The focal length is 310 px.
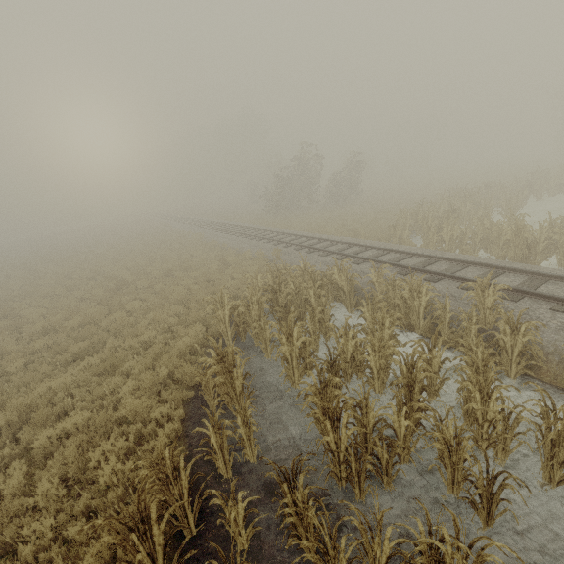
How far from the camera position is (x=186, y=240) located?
94.3 feet

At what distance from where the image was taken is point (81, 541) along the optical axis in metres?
5.16

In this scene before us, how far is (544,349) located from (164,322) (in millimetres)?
11678

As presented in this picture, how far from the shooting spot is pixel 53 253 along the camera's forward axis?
35.0 metres

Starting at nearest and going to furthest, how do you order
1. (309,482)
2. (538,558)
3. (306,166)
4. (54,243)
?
(538,558) → (309,482) → (306,166) → (54,243)

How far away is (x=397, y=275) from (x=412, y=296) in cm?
273

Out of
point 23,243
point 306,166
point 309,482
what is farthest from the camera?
point 23,243

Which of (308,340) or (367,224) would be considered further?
(367,224)

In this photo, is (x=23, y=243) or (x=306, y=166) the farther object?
(x=23, y=243)

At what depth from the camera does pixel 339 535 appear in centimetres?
474

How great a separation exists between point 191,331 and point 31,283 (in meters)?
19.1

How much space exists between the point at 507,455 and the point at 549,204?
2496 centimetres

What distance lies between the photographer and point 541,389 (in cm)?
463

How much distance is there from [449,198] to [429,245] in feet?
24.4

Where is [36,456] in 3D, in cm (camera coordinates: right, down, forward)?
(-516, 366, 675)

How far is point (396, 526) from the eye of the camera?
15.5 feet

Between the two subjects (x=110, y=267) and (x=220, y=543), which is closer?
(x=220, y=543)
